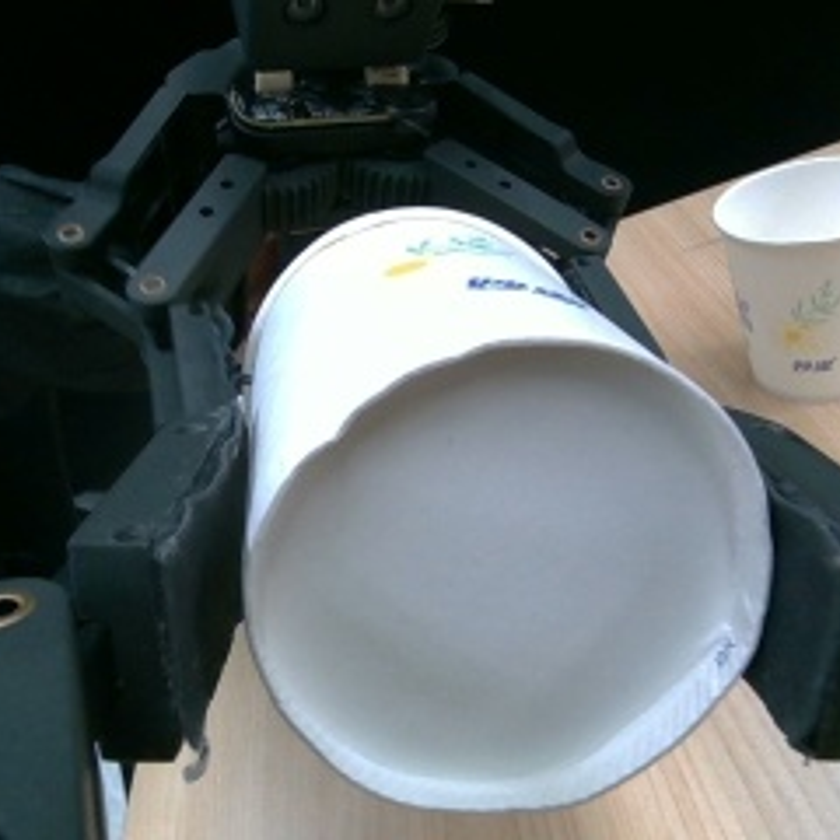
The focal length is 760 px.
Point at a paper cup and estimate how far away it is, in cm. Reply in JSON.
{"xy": [505, 575], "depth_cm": 7.8}
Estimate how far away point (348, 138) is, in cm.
18.3
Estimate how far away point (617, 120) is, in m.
0.82
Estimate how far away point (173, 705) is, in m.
0.07
